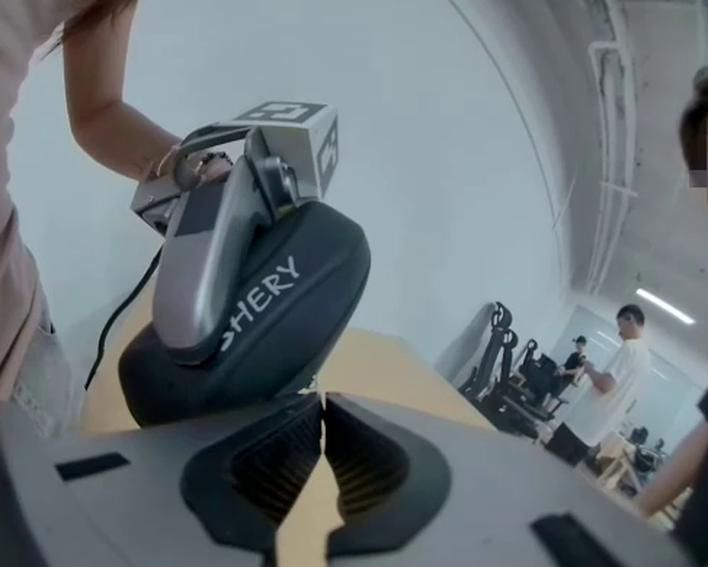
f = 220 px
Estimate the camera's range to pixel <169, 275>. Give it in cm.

8.1 cm

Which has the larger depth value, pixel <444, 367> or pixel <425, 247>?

pixel <444, 367>

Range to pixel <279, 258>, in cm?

10.9 cm

